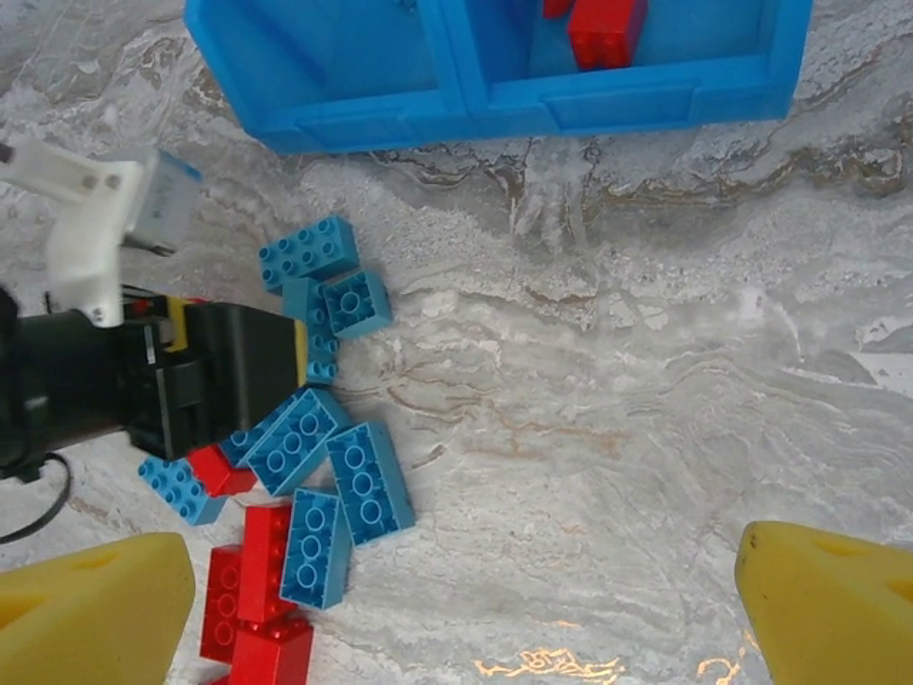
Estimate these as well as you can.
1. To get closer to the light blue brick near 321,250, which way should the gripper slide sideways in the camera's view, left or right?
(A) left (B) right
(A)
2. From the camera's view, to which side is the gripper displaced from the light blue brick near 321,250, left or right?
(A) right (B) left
(A)
